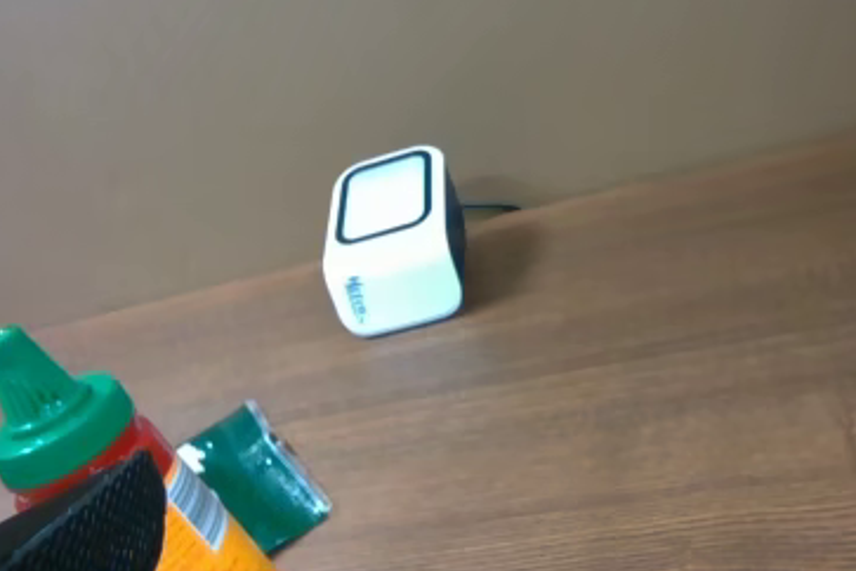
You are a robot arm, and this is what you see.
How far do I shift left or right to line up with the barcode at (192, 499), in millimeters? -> Left: 109 mm.
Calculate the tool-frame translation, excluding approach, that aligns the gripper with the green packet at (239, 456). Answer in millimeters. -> Left: 171 mm and down: 237 mm.
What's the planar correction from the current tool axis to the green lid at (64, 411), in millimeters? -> Left: 133 mm and down: 68 mm.
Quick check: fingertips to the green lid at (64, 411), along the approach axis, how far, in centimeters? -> 9.9 cm.
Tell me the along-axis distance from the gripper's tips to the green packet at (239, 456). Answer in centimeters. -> 27.0 cm.
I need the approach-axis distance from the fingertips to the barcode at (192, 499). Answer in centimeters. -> 11.0 cm.
